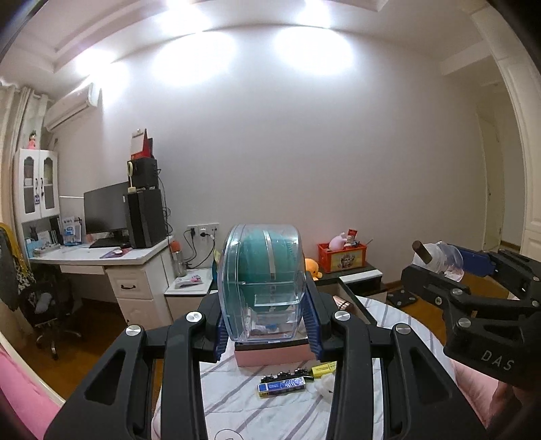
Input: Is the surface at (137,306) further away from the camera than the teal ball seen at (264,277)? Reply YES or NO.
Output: YES
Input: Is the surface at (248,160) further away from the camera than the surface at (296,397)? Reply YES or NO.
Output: YES
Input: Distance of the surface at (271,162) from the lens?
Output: 4.8 feet
